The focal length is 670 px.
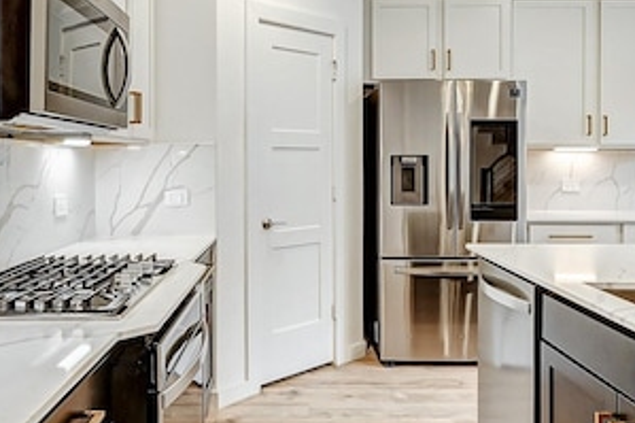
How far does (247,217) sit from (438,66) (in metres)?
1.82

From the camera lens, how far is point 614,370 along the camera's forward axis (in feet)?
5.68

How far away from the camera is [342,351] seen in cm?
426

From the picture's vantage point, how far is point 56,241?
2.76 meters

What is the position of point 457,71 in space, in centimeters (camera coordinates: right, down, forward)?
(95, -95, 456)

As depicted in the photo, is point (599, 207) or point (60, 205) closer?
point (60, 205)

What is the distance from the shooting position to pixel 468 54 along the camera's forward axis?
4552 mm

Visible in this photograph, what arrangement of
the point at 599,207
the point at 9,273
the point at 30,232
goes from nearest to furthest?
the point at 9,273, the point at 30,232, the point at 599,207

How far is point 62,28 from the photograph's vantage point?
162 centimetres

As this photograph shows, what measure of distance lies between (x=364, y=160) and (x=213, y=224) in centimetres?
140

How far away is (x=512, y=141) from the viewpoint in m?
4.25

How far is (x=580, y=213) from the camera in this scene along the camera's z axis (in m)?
4.81

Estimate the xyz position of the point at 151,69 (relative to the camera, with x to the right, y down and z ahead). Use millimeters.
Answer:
(-823, -707, 3289)

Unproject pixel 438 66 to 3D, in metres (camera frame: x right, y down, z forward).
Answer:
(0.81, -0.98, 4.53)

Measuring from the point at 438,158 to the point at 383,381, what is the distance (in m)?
1.38

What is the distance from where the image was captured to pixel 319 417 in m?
3.36

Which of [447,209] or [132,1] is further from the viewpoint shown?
[447,209]

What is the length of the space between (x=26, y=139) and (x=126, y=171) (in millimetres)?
1072

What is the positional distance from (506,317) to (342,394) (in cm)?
143

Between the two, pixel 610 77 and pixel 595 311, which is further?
pixel 610 77

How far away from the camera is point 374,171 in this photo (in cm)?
440

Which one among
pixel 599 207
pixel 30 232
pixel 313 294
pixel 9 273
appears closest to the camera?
pixel 9 273

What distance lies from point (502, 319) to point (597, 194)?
285cm
